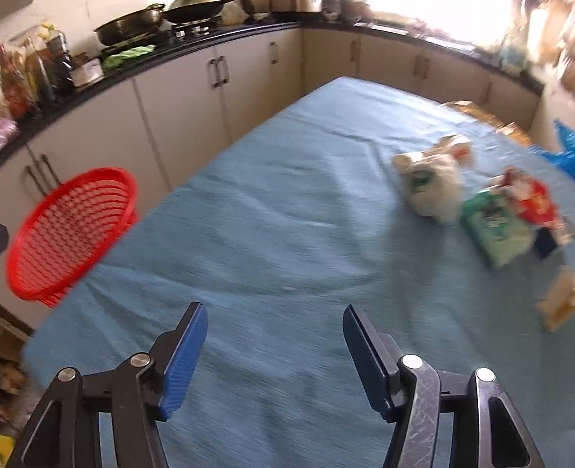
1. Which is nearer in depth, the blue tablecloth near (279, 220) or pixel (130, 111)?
The blue tablecloth near (279, 220)
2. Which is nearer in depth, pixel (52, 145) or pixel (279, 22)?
Pixel (52, 145)
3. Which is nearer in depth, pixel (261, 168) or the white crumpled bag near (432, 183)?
The white crumpled bag near (432, 183)
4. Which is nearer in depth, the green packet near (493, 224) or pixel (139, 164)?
The green packet near (493, 224)
